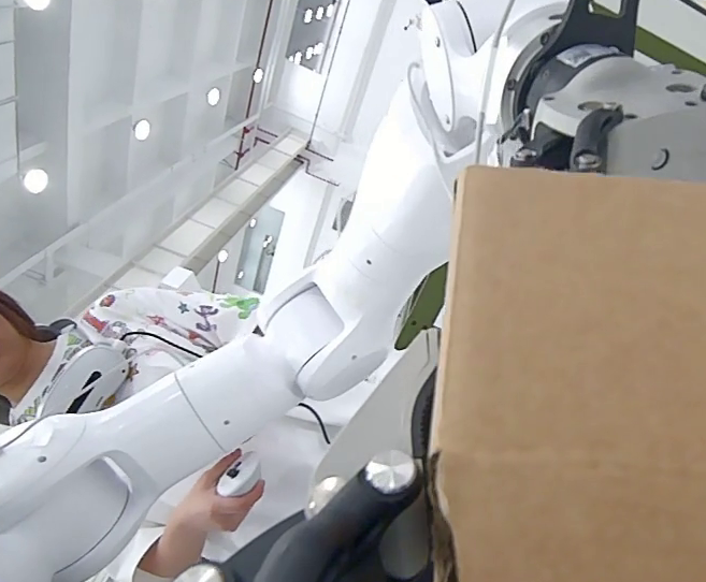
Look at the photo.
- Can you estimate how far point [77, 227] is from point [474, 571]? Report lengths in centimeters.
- 665.7 cm
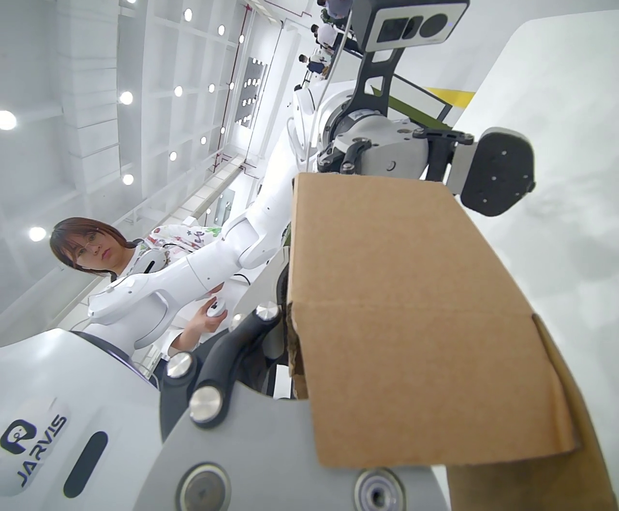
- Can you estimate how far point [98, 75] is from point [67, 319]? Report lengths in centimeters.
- 427.9 cm
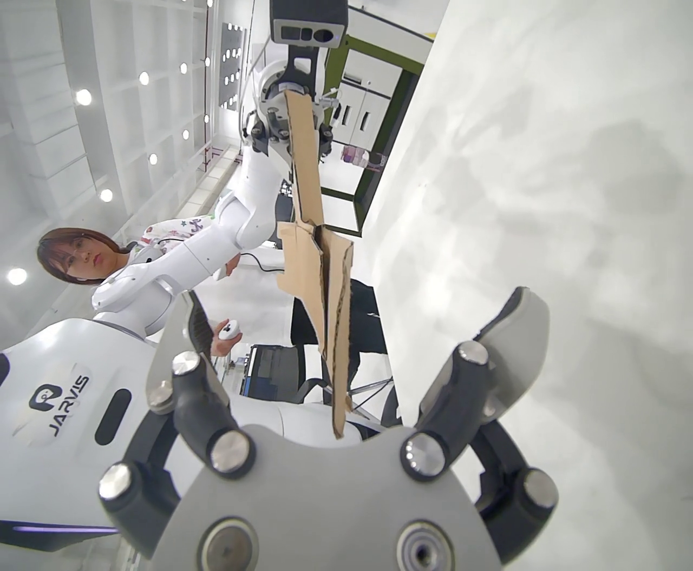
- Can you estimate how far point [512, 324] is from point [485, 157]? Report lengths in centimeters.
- 28.8 cm
